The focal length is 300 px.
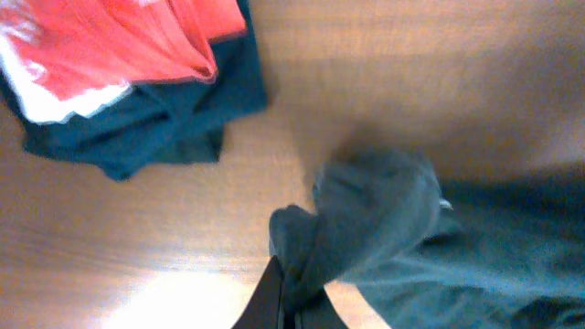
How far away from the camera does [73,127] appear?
1.101ft

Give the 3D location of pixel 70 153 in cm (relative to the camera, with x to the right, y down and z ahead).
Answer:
(-26.9, -1.3, 35.5)

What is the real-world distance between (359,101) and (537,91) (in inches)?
7.73

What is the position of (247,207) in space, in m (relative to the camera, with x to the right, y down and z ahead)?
(-0.058, 0.054, 0.373)

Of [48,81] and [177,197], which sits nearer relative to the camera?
[48,81]

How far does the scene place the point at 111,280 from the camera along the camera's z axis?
39.9 cm

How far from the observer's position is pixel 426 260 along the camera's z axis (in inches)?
11.87

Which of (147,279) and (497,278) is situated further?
(147,279)

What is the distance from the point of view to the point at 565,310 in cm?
32.3

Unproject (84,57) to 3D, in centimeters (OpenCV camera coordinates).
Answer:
(-19.4, -10.0, 27.2)

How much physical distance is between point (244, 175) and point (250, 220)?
5.8cm

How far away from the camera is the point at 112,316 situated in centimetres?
40.0

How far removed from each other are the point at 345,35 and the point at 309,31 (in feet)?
0.146

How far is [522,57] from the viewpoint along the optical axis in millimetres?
331

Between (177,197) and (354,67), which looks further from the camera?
(177,197)

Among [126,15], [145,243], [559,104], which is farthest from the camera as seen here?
[145,243]

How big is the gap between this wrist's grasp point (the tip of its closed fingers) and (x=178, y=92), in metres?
0.266

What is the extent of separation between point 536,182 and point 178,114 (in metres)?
0.402

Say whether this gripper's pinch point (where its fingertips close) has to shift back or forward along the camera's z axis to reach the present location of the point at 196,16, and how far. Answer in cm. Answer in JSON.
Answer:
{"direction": "forward", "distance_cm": 18.3}

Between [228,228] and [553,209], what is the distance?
378 mm

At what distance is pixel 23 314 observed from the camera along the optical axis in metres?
0.417

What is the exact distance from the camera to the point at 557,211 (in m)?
0.328

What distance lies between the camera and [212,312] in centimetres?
38.2

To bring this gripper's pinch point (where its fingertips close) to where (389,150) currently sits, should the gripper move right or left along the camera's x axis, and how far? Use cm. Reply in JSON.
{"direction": "right", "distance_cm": 11.5}

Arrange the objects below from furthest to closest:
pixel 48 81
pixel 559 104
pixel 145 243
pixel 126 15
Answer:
1. pixel 145 243
2. pixel 559 104
3. pixel 48 81
4. pixel 126 15

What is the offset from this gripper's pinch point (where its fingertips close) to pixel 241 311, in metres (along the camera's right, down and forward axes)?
(-0.065, 0.153, 0.282)

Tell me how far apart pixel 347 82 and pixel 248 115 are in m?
0.128
